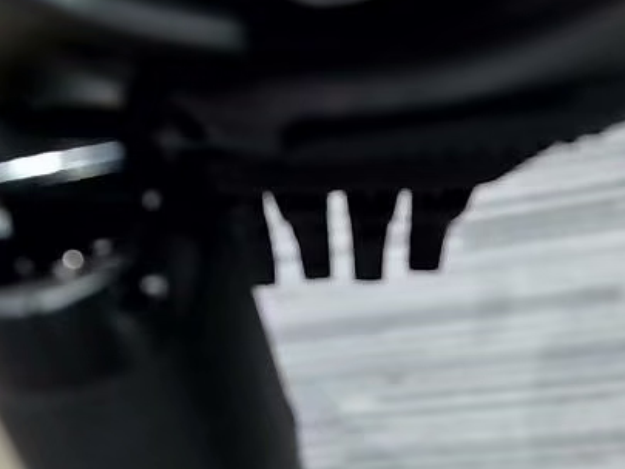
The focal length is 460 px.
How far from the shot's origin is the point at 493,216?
0.677m

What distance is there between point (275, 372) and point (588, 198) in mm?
691

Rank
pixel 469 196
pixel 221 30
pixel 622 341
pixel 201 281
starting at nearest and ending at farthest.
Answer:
pixel 221 30 < pixel 201 281 < pixel 469 196 < pixel 622 341

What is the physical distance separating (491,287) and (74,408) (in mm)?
635

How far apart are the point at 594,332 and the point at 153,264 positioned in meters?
0.640

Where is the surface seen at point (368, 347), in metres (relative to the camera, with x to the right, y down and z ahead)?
(0.080, 0.165, 0.656)

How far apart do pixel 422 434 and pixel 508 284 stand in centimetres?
23.8

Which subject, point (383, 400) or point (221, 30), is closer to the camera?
point (221, 30)

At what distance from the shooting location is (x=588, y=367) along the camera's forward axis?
0.545 meters

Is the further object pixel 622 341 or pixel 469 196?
pixel 622 341

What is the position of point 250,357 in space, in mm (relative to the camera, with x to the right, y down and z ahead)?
(-10, 21, 79)

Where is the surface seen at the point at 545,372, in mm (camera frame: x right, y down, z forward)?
(301, 178, 561)

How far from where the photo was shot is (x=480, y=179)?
7.3cm

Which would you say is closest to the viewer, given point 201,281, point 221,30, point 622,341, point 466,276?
point 221,30

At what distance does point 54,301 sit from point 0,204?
18mm

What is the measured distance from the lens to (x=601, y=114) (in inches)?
2.23

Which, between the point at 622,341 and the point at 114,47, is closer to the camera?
the point at 114,47

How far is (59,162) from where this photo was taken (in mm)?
65

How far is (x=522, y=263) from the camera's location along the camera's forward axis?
2.072ft

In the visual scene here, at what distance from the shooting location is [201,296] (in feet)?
0.233

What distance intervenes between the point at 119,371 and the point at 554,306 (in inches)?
25.15

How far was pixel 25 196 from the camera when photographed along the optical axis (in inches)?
2.65

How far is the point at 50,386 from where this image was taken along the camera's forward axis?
6.5 centimetres
